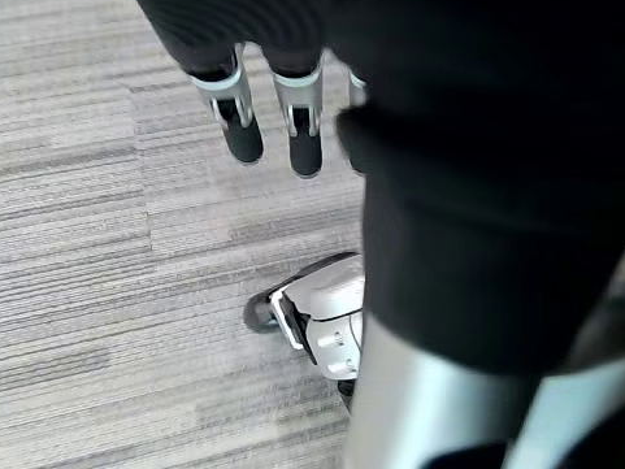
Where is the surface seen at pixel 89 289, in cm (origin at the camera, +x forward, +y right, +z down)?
(56.1, -30.1, 7.5)

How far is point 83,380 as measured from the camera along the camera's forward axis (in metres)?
0.537

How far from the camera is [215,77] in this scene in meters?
0.124

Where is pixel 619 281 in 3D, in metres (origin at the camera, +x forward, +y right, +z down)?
(0.104, 0.081, 0.012)

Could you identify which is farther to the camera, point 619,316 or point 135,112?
point 135,112

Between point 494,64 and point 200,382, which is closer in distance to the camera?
point 494,64

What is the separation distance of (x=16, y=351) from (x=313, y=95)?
586mm

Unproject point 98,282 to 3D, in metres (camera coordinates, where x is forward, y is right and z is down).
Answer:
(0.564, -0.290, 0.066)

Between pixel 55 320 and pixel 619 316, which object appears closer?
pixel 619 316

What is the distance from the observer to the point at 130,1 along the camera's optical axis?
2.234ft

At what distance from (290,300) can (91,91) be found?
47.5 centimetres

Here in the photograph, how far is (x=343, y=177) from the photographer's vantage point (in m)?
0.627

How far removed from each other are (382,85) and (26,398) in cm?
63.7

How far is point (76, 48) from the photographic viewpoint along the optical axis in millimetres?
653

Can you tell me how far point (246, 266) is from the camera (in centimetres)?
58.0

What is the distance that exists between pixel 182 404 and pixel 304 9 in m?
0.557

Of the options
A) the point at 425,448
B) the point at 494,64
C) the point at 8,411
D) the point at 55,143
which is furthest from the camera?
the point at 55,143

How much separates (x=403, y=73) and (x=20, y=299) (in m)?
0.641

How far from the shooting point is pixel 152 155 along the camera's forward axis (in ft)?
2.011

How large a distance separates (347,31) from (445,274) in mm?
46

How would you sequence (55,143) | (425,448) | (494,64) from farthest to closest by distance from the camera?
(55,143) → (425,448) → (494,64)

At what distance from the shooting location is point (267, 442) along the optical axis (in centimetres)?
53.0

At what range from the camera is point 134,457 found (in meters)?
0.519
